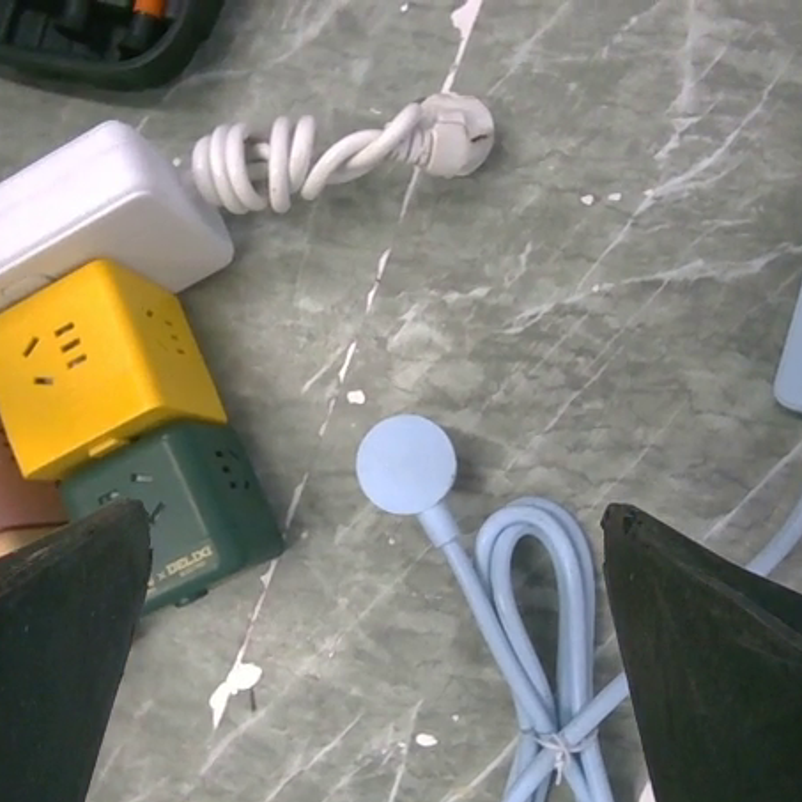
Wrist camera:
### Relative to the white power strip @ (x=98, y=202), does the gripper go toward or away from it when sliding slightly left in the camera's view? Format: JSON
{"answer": "toward"}

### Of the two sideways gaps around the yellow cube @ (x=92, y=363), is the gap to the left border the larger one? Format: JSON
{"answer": "no"}

